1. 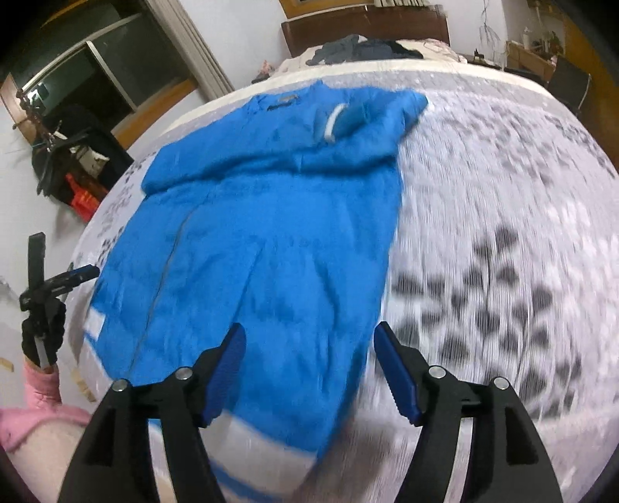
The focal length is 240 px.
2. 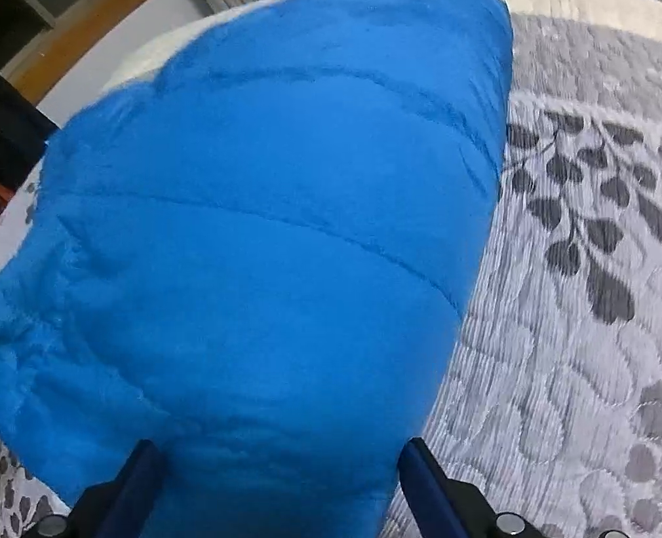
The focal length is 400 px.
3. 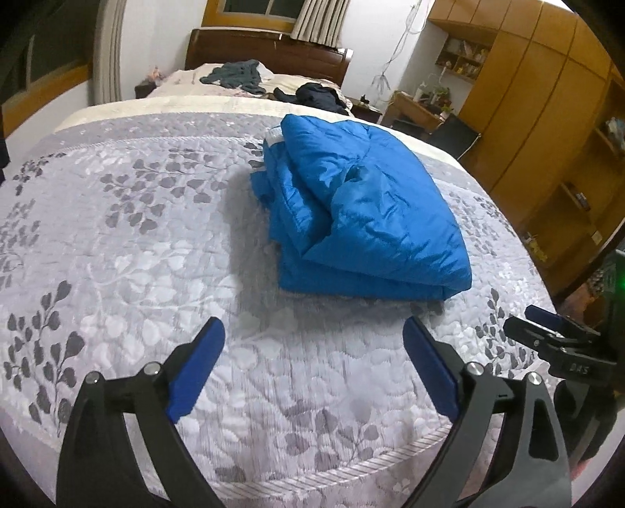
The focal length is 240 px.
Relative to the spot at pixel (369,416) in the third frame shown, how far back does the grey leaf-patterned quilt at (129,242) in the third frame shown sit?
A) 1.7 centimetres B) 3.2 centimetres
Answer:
B
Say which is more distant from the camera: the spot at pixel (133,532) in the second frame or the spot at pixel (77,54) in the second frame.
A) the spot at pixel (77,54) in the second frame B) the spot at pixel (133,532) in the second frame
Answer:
A
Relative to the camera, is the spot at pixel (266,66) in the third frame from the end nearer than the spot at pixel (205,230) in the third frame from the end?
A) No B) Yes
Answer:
A
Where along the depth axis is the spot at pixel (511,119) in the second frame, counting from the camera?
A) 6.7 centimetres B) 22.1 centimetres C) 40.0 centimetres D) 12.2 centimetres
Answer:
B
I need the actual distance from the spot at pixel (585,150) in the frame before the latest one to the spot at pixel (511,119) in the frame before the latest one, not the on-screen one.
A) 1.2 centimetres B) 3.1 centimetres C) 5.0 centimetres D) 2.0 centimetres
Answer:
C
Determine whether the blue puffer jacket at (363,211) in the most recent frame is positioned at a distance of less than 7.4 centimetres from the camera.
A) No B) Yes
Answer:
A
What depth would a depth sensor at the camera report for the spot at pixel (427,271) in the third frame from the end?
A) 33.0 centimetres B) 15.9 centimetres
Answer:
B
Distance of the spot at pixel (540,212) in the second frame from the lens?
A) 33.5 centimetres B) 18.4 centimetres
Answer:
B
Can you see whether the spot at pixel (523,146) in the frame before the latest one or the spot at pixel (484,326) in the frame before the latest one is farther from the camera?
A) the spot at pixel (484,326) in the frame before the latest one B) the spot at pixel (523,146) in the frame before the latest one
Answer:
B
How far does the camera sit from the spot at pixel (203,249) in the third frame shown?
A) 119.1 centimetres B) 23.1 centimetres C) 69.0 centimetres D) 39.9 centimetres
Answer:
B
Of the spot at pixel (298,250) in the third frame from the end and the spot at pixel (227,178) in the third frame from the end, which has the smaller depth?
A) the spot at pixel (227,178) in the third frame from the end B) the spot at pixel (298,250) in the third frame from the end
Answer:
B
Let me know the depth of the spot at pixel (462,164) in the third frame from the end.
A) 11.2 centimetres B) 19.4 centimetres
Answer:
B
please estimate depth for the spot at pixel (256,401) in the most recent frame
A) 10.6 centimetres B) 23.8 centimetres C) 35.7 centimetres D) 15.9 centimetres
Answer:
D
